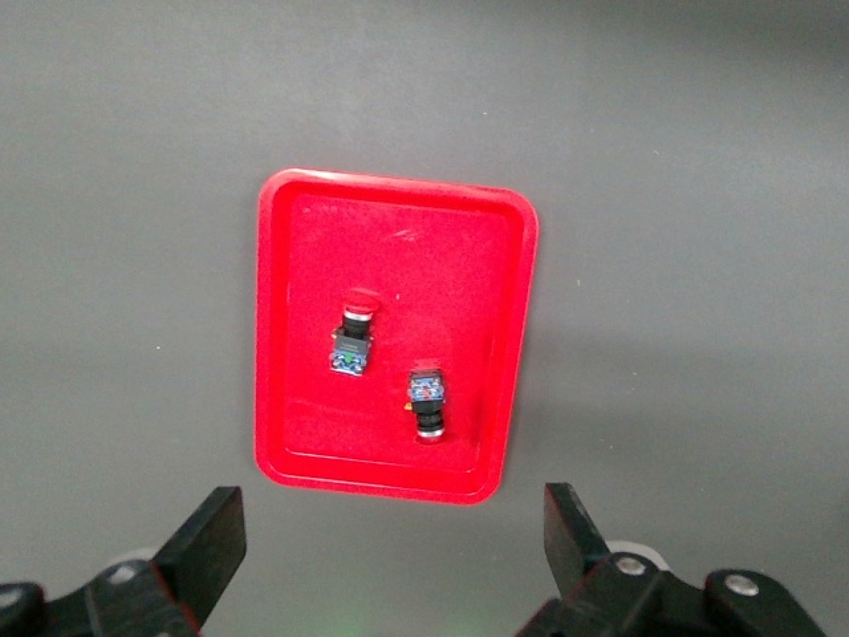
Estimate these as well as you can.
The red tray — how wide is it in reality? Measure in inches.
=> 10.4
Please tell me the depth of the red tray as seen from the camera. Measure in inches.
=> 20.1
